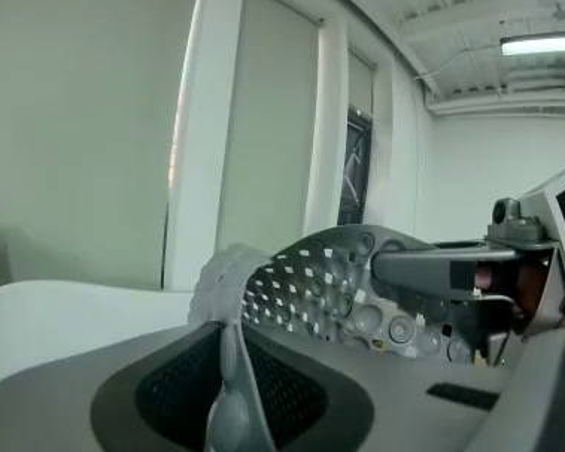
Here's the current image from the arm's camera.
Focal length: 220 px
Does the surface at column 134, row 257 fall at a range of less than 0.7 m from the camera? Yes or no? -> No.
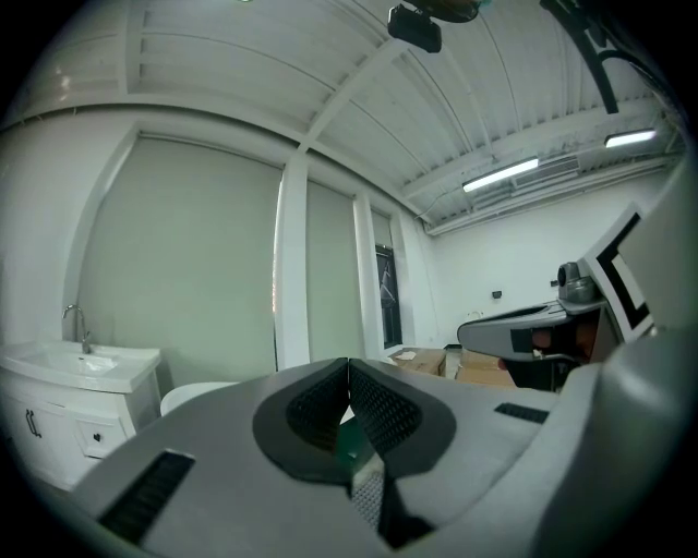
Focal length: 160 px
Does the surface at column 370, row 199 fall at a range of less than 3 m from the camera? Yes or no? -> Yes.
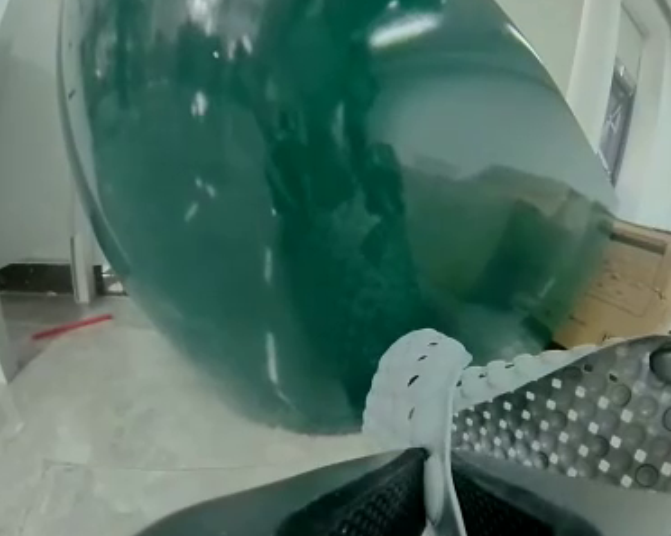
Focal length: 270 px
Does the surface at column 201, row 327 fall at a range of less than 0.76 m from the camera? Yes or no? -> Yes.
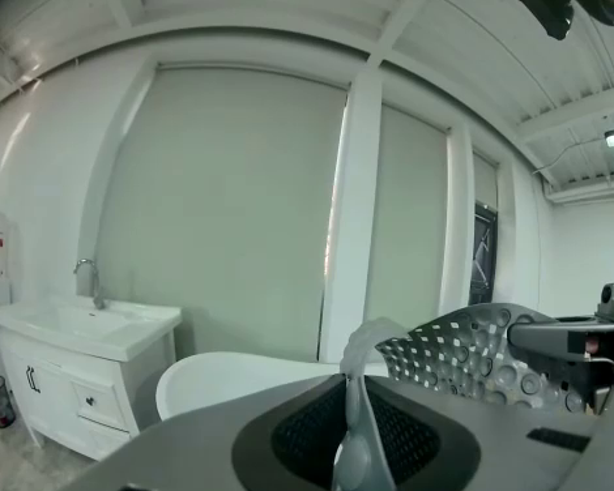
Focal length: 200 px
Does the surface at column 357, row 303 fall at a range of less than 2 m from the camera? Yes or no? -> Yes.
